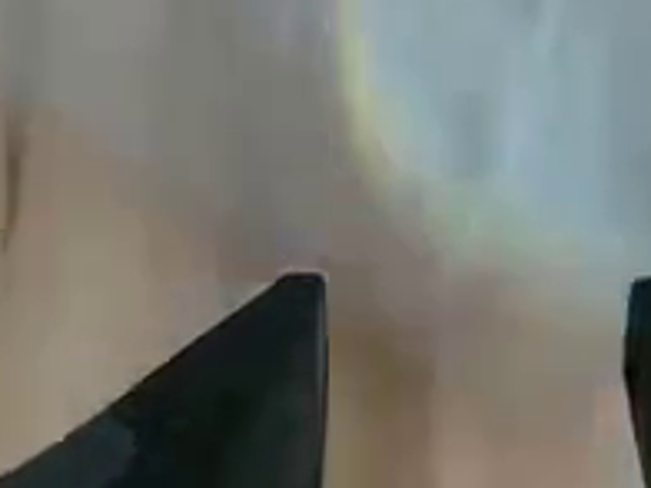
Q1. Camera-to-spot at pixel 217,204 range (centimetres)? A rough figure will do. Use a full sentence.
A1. Along the camera's viewing axis, the spot at pixel 217,204 is 25 cm out.

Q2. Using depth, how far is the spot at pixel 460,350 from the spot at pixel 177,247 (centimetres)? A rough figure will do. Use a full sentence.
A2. The straight-line distance between the spot at pixel 460,350 and the spot at pixel 177,247 is 7 cm.

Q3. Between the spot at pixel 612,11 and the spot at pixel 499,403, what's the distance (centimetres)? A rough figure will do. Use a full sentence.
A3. The straight-line distance between the spot at pixel 612,11 and the spot at pixel 499,403 is 10 cm.

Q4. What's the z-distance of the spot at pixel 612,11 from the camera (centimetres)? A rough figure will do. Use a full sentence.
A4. The spot at pixel 612,11 appears at a camera distance of 26 cm.

